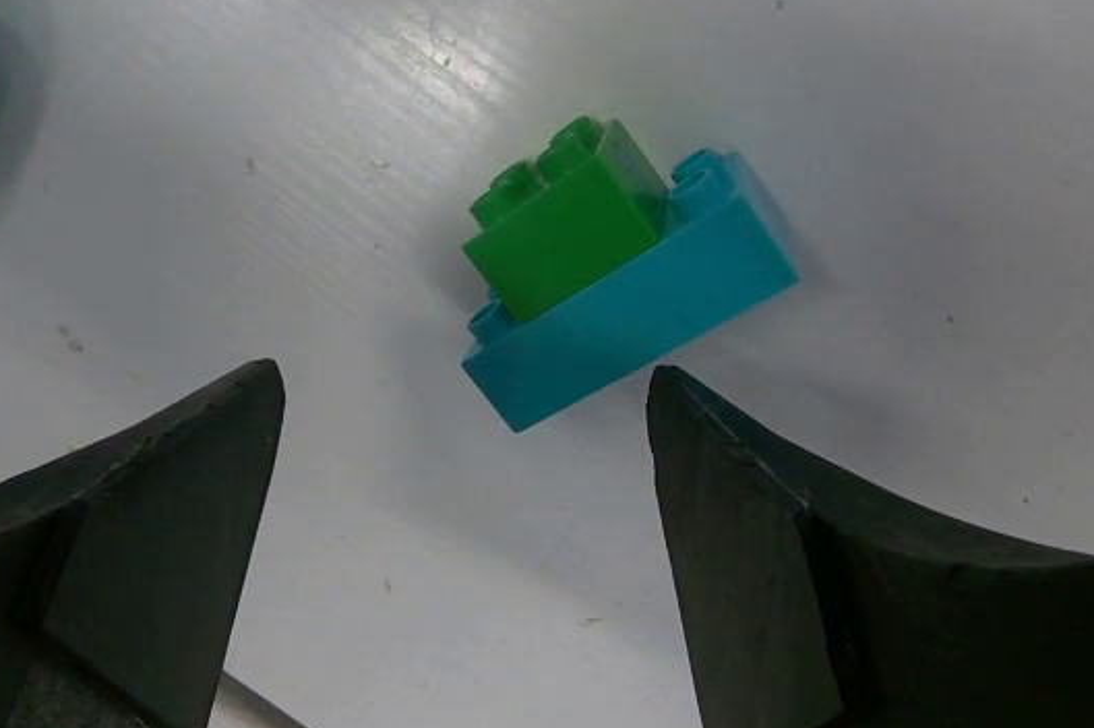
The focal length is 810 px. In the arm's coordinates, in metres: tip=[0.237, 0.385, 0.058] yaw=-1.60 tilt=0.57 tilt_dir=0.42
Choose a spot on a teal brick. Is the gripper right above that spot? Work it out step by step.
Teal brick: pixel (629, 274)
Where the gripper would land: (478, 358)
Gap right in the image ≈ 0.028 m
Gap up in the image ≈ 0.021 m
Image right, in the arm's axes = (cos(yaw), sin(yaw)) = (cos(-1.60), sin(-1.60)) = (-0.029, -1.000)
Image up, in the arm's axes = (-sin(yaw), cos(yaw)) = (1.000, -0.029)
Move = gap right · image right + gap up · image up = 0.028 · (-0.029, -1.000) + 0.021 · (1.000, -0.029) = (0.020, -0.029) m
Goal = tip + move = (0.237, 0.385) + (0.020, -0.029) = (0.257, 0.356) m
Length of the move = √(0.020² + (-0.029)²) = 0.035 m
Lined up (within 0.02 m)? 0.035 ≥ 0.02, so no
